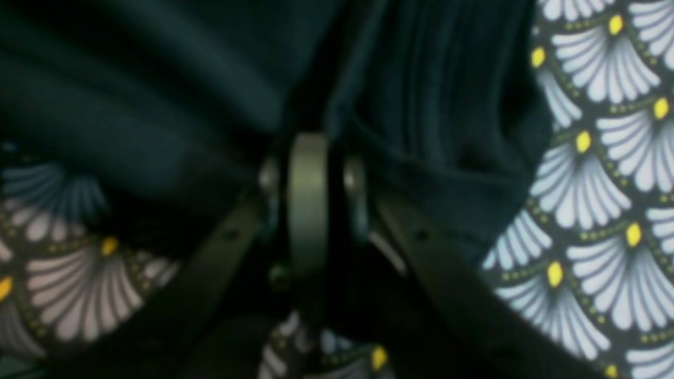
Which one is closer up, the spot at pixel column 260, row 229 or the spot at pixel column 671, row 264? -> the spot at pixel column 260, row 229
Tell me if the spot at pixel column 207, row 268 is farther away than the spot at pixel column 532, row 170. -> no
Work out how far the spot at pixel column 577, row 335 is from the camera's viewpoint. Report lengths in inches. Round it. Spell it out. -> five inches
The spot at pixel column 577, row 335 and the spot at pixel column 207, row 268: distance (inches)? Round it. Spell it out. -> four inches
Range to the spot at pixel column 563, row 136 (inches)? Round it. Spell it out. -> five inches
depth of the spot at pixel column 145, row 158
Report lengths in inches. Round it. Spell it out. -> four inches
